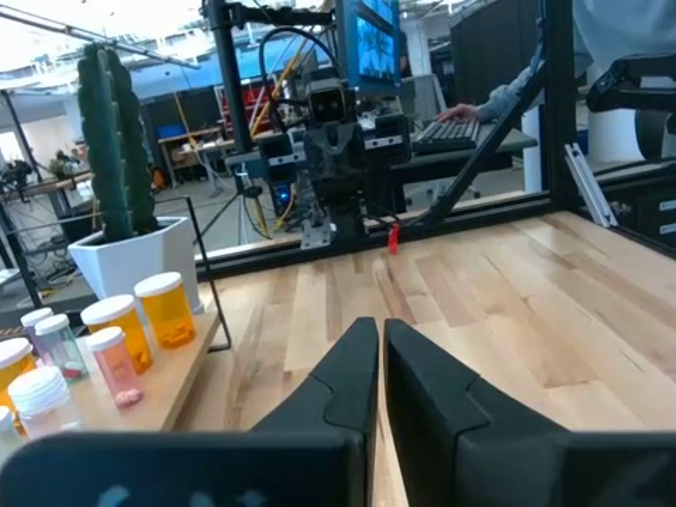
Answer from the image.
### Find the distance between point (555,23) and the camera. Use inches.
It's roughly 30.3 inches from the lens.

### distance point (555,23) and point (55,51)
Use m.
About 4.885 metres, straight-line.

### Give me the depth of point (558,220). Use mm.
Looks like 821 millimetres.

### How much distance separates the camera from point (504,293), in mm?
610 millimetres from the camera.

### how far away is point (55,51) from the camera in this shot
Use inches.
I'd estimate 168.8 inches.

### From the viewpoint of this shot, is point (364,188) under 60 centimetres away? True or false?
false

